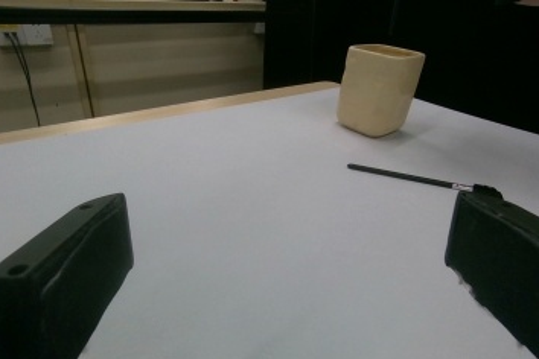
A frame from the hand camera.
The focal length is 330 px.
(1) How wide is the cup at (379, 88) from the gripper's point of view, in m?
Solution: 0.10 m.
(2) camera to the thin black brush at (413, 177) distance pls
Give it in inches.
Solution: 15 in.
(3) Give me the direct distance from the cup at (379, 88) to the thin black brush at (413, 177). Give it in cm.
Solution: 13 cm.
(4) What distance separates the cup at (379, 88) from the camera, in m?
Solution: 0.43 m.
